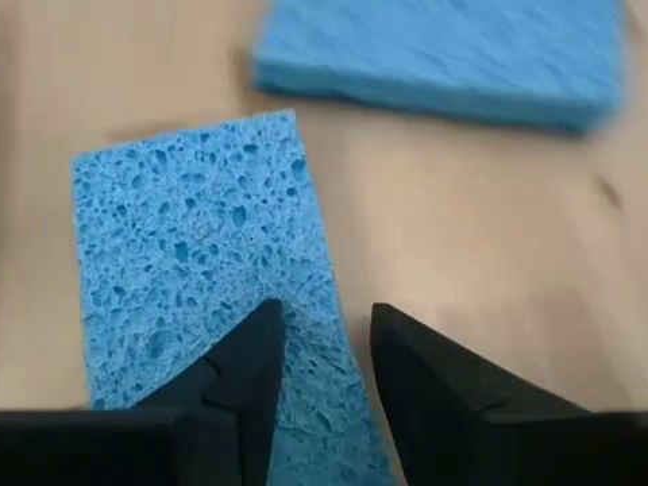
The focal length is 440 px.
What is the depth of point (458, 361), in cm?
7.2
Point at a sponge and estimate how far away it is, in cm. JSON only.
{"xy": [496, 61], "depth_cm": 14.1}
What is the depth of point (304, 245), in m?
0.120
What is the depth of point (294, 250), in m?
0.119
